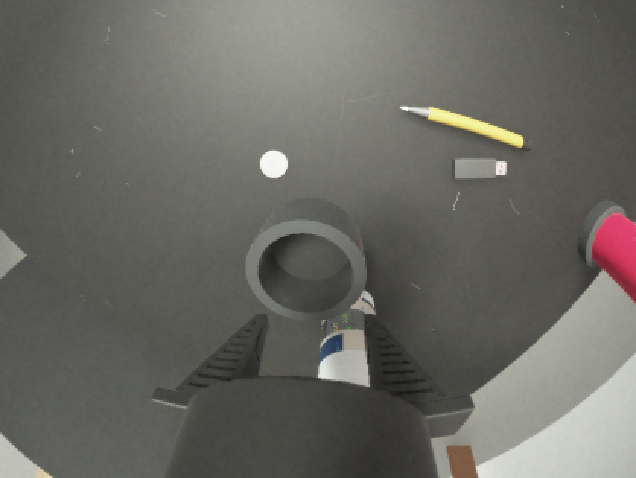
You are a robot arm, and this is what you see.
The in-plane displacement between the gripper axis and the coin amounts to 40 millimetres left and 50 millimetres up.
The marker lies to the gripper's right.
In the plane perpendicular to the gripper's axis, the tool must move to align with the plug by 130 millimetres right and 53 millimetres up.
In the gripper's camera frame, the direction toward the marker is up.
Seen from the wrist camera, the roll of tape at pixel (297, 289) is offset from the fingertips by 27 millimetres left.
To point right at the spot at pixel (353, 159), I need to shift 24 millimetres right and 52 millimetres up.
